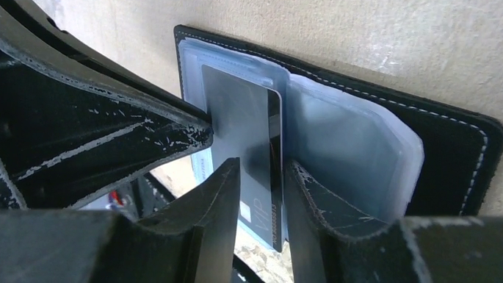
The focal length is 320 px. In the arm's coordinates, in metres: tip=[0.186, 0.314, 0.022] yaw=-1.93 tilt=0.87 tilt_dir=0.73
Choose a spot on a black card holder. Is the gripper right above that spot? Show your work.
Black card holder: at (463, 136)
Spot straight below the gripper: (261, 167)
Error right in the picture ≈ 0.073 m
Error up in the picture ≈ 0.045 m
Picture right, in the arm's axes = (cos(yaw), sin(yaw)) = (cos(-1.93), sin(-1.93)) = (-0.352, -0.936)
Picture up, in the arm's axes = (-sin(yaw), cos(yaw)) = (0.936, -0.352)
Move = error right * picture right + error up * picture up = 0.073 * (-0.352, -0.936) + 0.045 * (0.936, -0.352) = (0.016, -0.084) m
New position = tip + move = (0.186, 0.314) + (0.016, -0.084) = (0.202, 0.230) m
Length of the move = sqrt(0.016^2 + (-0.084)^2) = 0.086 m
Lined up (within 0.02 m)? 0.086 >= 0.02, so no
